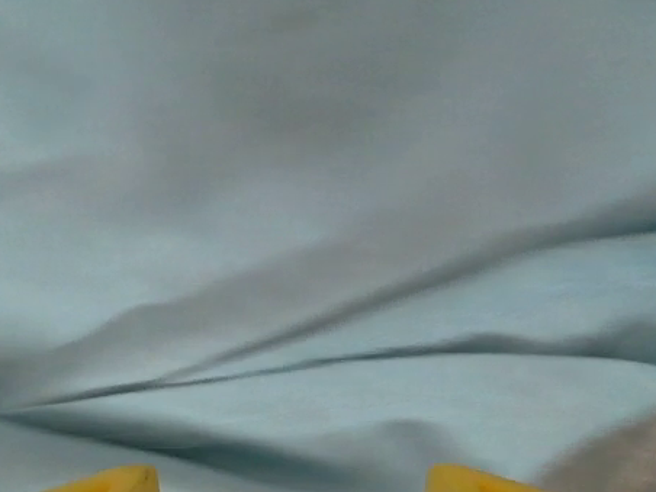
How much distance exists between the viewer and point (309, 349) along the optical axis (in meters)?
0.157

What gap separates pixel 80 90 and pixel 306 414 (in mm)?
107

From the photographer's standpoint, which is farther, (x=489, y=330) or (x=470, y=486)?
(x=489, y=330)

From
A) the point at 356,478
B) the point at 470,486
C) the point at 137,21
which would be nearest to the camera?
the point at 470,486

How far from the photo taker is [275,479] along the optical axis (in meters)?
0.166

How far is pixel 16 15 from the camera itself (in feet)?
0.464

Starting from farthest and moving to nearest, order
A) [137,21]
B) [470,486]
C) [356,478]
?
1. [356,478]
2. [137,21]
3. [470,486]

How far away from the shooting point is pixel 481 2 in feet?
0.451

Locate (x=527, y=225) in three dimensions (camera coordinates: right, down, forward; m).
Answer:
(0.050, -0.005, 0.148)

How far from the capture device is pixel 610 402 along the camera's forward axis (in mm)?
157

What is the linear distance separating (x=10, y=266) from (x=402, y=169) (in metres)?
0.112

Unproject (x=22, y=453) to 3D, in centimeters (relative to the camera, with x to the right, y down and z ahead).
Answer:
(-8.4, 5.7, 14.6)

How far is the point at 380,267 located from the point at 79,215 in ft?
0.273

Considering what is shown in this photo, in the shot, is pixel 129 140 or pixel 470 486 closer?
pixel 470 486

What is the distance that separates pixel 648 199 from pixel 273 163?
0.093m

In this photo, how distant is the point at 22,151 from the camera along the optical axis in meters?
0.148

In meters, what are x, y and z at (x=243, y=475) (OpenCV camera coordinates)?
(-0.026, 0.069, 0.166)

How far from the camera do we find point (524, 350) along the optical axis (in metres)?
0.154

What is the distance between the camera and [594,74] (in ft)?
0.459

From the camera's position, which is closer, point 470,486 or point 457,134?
point 470,486

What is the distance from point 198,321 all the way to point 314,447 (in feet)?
0.165

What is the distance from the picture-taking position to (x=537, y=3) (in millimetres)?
137

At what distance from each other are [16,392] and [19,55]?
9.7 centimetres
